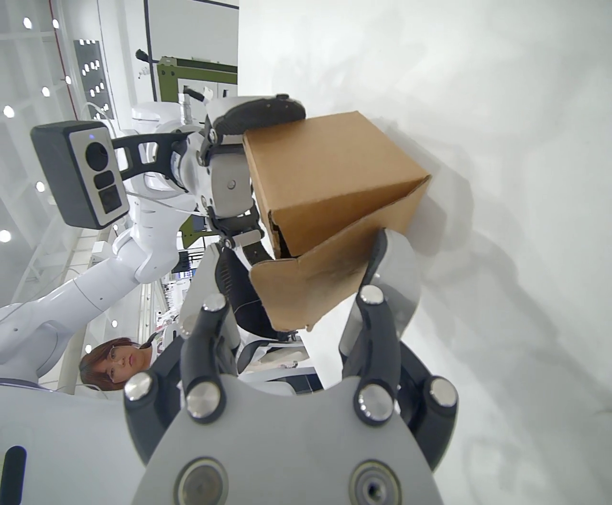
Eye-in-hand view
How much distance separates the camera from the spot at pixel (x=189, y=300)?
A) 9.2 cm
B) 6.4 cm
A
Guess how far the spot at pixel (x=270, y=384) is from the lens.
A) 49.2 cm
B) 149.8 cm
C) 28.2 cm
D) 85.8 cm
A
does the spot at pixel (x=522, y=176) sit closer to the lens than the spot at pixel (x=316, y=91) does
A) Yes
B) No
A
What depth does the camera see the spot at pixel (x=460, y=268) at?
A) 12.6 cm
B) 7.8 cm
A
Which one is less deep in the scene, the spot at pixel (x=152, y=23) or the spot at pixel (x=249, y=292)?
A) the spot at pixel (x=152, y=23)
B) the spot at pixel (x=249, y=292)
B
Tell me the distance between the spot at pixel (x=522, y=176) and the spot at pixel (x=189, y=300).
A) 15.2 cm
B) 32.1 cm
A
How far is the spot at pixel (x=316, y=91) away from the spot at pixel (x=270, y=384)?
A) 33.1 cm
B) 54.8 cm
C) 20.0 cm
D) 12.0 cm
B
